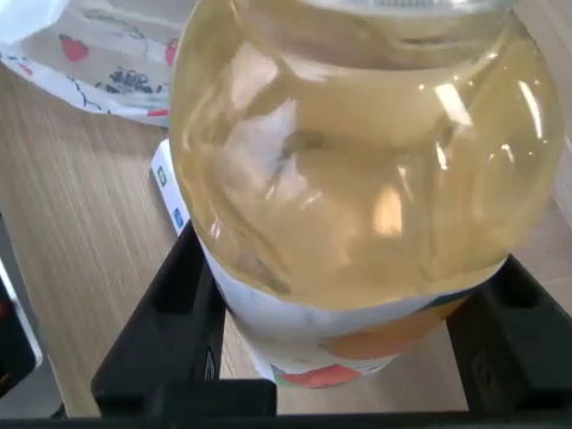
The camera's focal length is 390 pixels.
Estimate the distance from the camera to point (79, 128). Reply in plain English. Answer: Point (79, 128) is at a depth of 39 cm.
Where along the depth axis is point (87, 197), counting from the camera? Reply in plain English. Answer: Point (87, 197) has a depth from the camera of 37 cm.
What is the depth value of point (396, 381)? Reply in plain English. Answer: The z-distance from the camera to point (396, 381) is 44 cm.
Of point (64, 172) and point (567, 75), which one is farther from the camera? Reply in plain English. Answer: Ranking point (567, 75) and point (64, 172) by depth, the farther comes out as point (64, 172).
Say the depth of point (50, 285). Reply in plain English. Answer: In camera coordinates, point (50, 285) has a depth of 34 cm.
How far back from the lens is point (22, 73)? Reply in plain English. Answer: The range from the camera to point (22, 73) is 34 cm.
Estimate the distance that separates point (79, 128) and point (87, 197). Reply in plain English. Answer: The distance from point (79, 128) to point (87, 197) is 7 cm.
